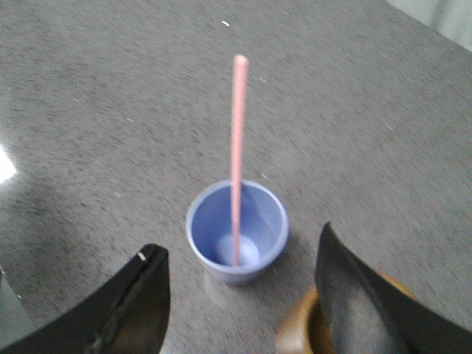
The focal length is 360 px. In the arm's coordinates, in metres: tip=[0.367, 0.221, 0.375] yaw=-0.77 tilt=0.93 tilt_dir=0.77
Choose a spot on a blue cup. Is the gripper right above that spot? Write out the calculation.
Blue cup: at (264, 220)
Spot straight below the gripper: below the image
Offset right in the image ≈ 0.028 m
Offset up in the image ≈ 0.102 m
Image right, in the arm's axes = (cos(yaw), sin(yaw)) = (cos(-0.77), sin(-0.77)) = (0.718, -0.696)
Image up, in the arm's axes = (-sin(yaw), cos(yaw)) = (0.696, 0.718)
Move = offset right × image right + offset up × image up = 0.028 × (0.718, -0.696) + 0.102 × (0.696, 0.718) = (0.091, 0.054) m
Target = tip + move = (0.367, 0.221) + (0.091, 0.054) = (0.458, 0.275) m
Length of the move = √(0.091² + 0.054²) = 0.106 m
Lined up (within 0.02 m)? 0.106 ≥ 0.02, so no
